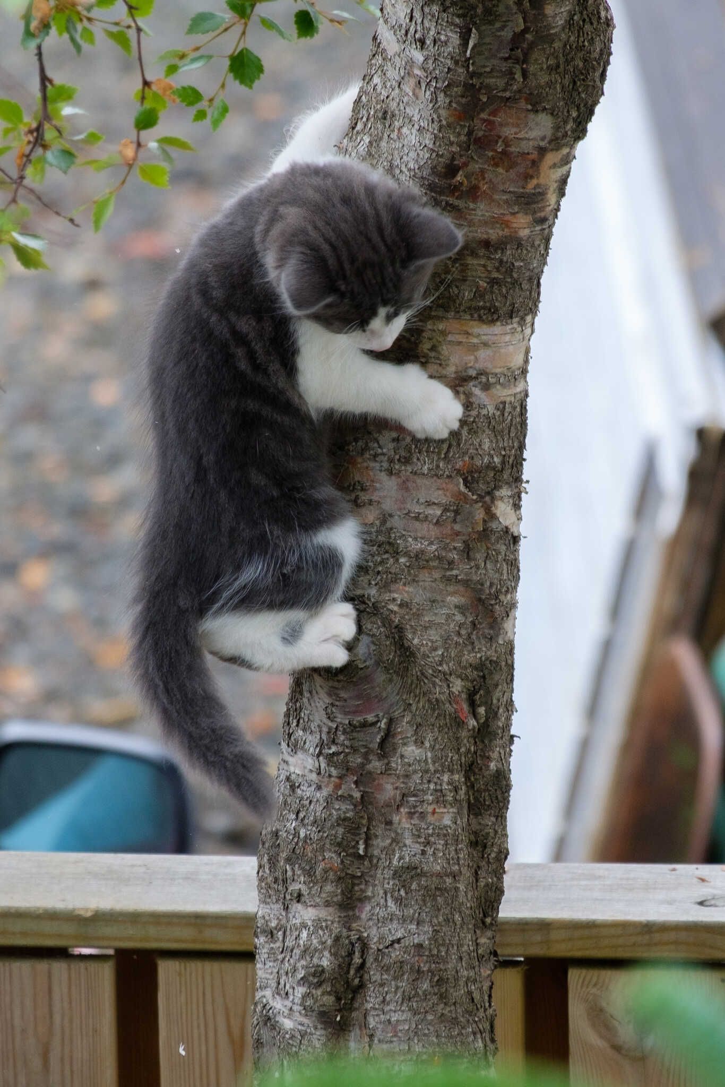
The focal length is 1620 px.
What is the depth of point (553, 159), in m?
0.660
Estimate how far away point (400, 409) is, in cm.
69.9
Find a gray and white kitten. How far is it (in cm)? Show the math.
Pixel: (267, 436)
Edges: (197, 757), (349, 94)
Size in pixels = √((349 - 197)² + (757 - 94)²) = 680 px
True size ≈ 32.0 cm
Distance from the camera = focal length · true size / size in pixels = 1620 · 32.0 / 680 = 76.2 cm
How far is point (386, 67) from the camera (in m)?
0.678
